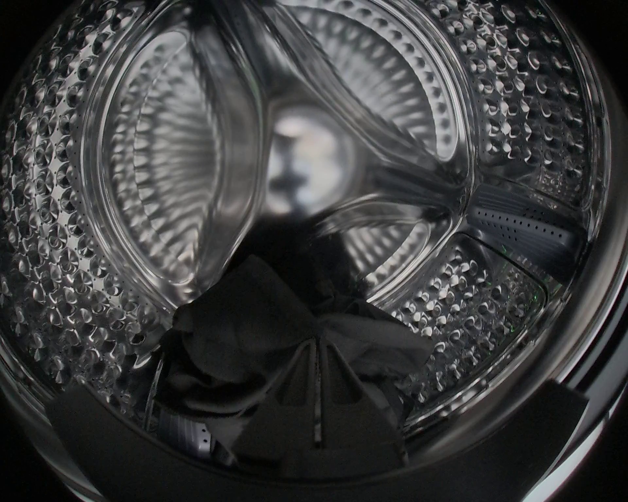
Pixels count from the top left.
Is the spot at pixel column 225, row 126 more than 8.6 in from where the picture was taken? Write 1 for yes and 0 for no.
=> 0
Is the spot at pixel column 418, row 282 more than 20 in from where the picture was taken? Write 1 for yes and 0 for no.
=> 0
Is the spot at pixel column 214, row 175 more than 8 in from where the picture was taken? Write 1 for yes and 0 for no.
=> 0
Is the spot at pixel column 390, row 253 more than 20 in from where the picture was taken? Write 1 for yes and 0 for no.
=> 0
Is the spot at pixel column 409, row 309 more than 22 in from where the picture was taken? Write 1 for yes and 0 for no.
=> 0
